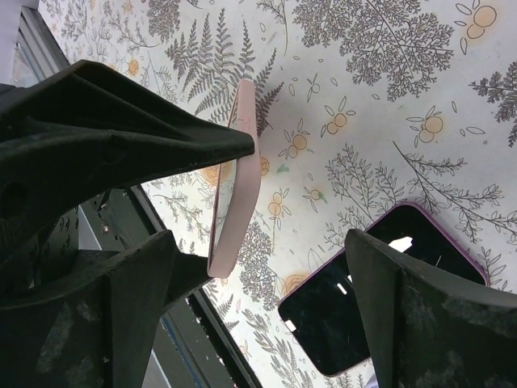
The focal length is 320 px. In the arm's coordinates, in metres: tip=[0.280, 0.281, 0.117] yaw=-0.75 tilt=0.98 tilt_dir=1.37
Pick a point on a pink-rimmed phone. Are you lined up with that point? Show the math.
Pink-rimmed phone: pixel (239, 182)
Spot straight below the gripper: (347, 213)
Offset right in the picture ≈ -0.003 m
Offset up in the picture ≈ 0.027 m
Picture right, in the arm's axes = (cos(yaw), sin(yaw)) = (cos(-0.75), sin(-0.75)) = (0.732, -0.682)
Picture up, in the arm's axes = (-sin(yaw), cos(yaw)) = (0.682, 0.732)
Move = offset right · picture right + offset up · picture up = -0.003 · (0.732, -0.682) + 0.027 · (0.682, 0.732) = (0.016, 0.022) m
Target = tip + move = (0.280, 0.281) + (0.016, 0.022) = (0.296, 0.303) m
Distance to move = √(0.016² + 0.022²) = 0.027 m
Lined up (within 0.02 m)? 0.027 ≥ 0.02, so no
